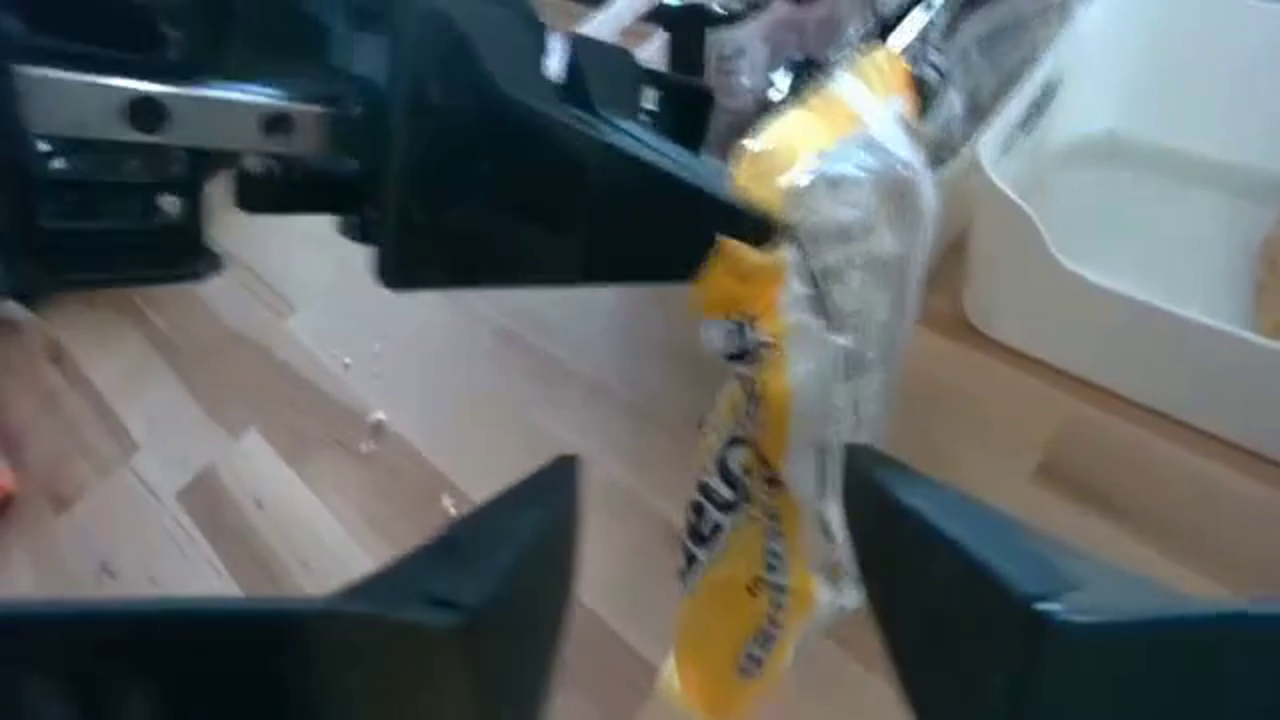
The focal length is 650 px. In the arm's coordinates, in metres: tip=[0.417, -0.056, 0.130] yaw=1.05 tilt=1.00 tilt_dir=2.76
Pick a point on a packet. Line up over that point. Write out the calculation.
Packet: pixel (801, 401)
Going straight down, the gripper lands at: (727, 514)
Gap right in the image ≈ 0.015 m
Gap up in the image ≈ 0.013 m
Image right, in the arm's axes = (cos(yaw), sin(yaw)) = (cos(1.05), sin(1.05)) = (0.498, 0.867)
Image up, in the arm's axes = (-sin(yaw), cos(yaw)) = (-0.867, 0.498)
Move = gap right × image right + gap up × image up = 0.015 × (0.498, 0.867) + 0.013 × (-0.867, 0.498) = (-0.004, 0.019) m
New position = tip + move = (0.417, -0.056) + (-0.004, 0.019) = (0.413, -0.037) m
Distance to move = √((-0.004)² + 0.019²) = 0.019 m
Lined up to begin with (within 0.02 m)? 0.019 < 0.02, so yes
